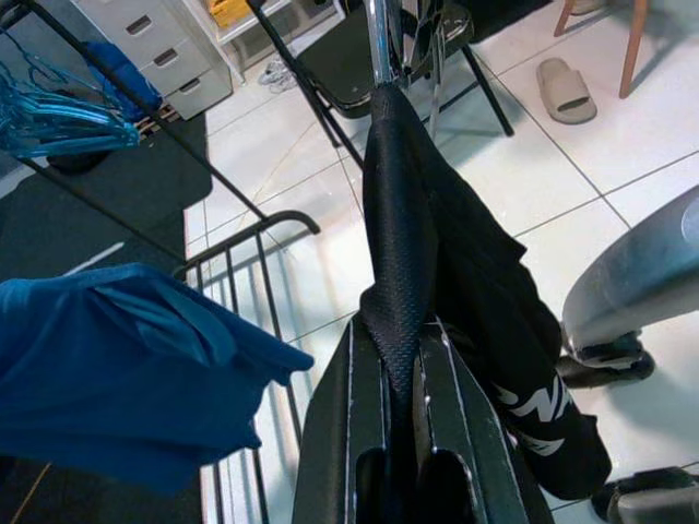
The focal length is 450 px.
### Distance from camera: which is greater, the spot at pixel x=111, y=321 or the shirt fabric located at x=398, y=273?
The spot at pixel x=111, y=321 is farther.

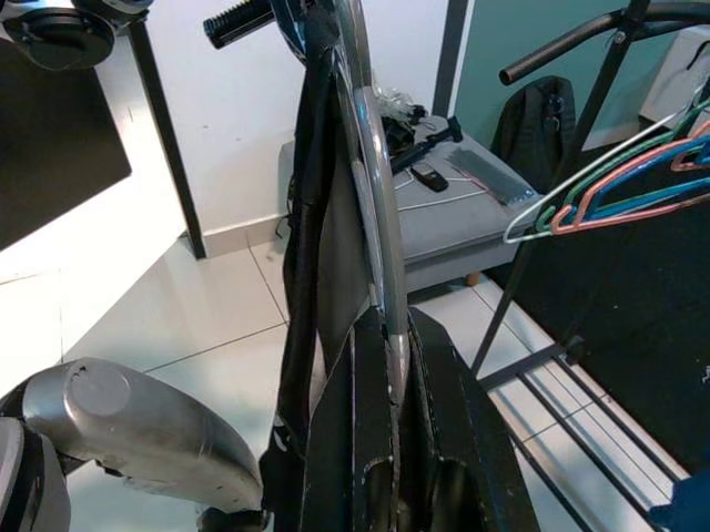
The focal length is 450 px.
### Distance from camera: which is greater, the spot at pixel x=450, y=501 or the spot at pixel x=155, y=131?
The spot at pixel x=155, y=131 is farther.

